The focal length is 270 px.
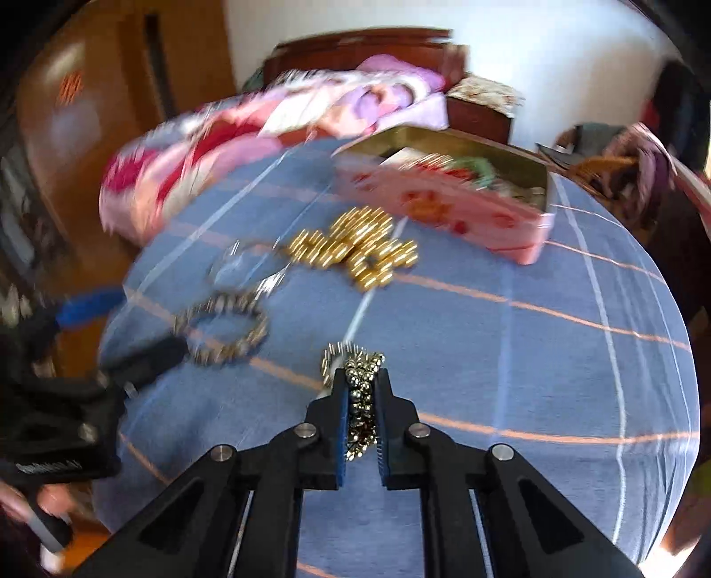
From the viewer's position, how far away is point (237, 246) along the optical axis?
21.5 cm

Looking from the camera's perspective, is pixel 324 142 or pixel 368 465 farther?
pixel 324 142

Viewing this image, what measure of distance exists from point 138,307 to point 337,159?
0.214 metres

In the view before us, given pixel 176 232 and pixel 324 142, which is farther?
pixel 324 142

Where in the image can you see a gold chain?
[361,400]

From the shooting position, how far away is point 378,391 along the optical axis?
0.096m

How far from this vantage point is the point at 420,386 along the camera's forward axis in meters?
0.133

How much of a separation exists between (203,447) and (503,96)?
2.236m

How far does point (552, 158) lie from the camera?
82.5 cm

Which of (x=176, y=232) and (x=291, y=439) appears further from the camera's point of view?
(x=176, y=232)

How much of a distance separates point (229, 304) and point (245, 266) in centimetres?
4.2

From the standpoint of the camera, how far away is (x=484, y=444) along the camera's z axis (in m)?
0.109

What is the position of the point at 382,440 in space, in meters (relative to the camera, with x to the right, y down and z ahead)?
(0.007, 0.038, 0.071)

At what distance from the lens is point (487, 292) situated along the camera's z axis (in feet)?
0.557

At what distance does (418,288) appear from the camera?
175 millimetres

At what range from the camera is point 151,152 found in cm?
78.6

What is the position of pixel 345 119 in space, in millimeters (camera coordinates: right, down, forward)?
(-39, -559, 681)

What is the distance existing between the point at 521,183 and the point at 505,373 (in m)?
0.247
